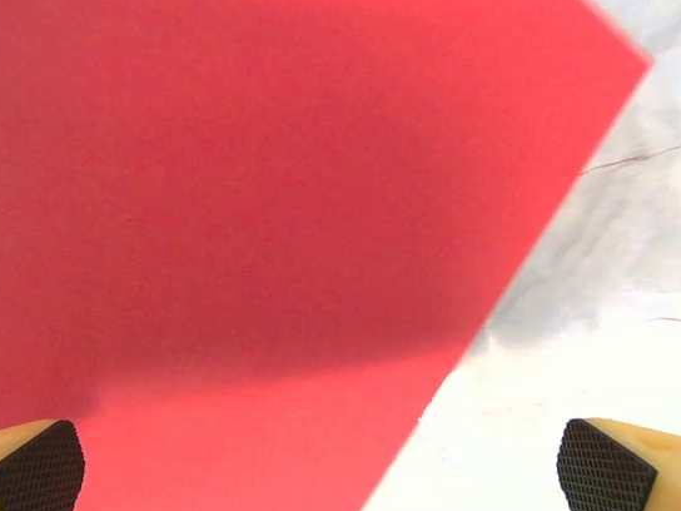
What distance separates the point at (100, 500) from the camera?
10.7 centimeters
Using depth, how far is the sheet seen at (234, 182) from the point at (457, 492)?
10.0 centimeters
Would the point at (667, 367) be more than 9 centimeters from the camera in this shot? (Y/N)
Y
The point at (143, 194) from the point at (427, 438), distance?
9.0 centimeters
